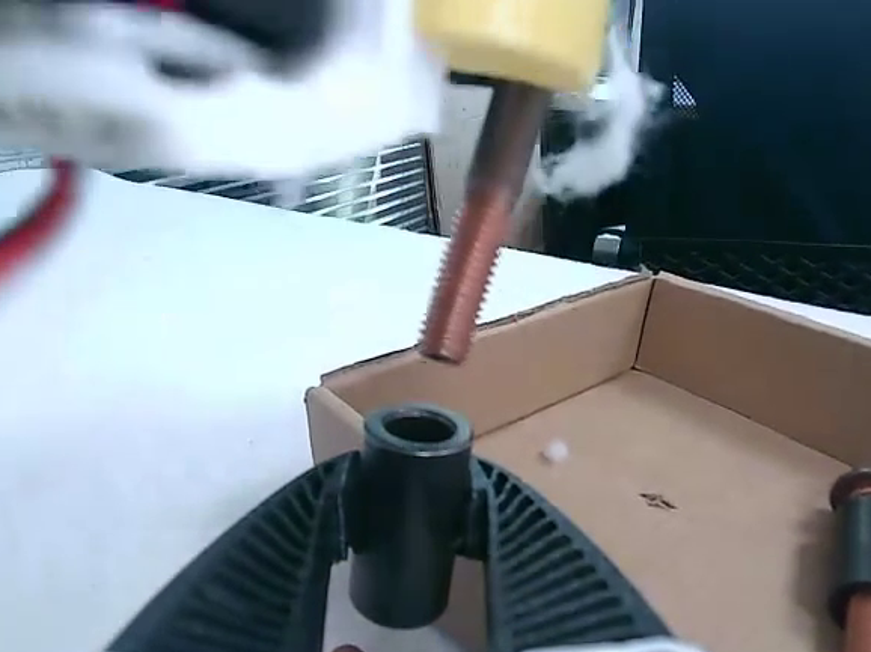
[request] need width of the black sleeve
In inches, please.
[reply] Roughly 0.8 in.
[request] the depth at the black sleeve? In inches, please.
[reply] Roughly 4.6 in.
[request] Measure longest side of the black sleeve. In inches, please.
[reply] Roughly 1.6 in.
